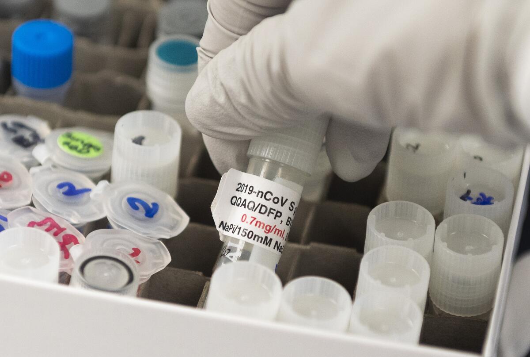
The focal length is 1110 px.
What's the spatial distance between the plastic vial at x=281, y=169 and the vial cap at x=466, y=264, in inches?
1.4 inches
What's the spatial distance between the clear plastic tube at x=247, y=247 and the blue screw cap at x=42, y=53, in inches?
2.8 inches
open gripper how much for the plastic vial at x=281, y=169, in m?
0.010 meters
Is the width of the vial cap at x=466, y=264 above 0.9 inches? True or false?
False
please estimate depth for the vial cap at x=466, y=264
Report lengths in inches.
7.5 inches
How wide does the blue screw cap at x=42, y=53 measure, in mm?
13 millimeters
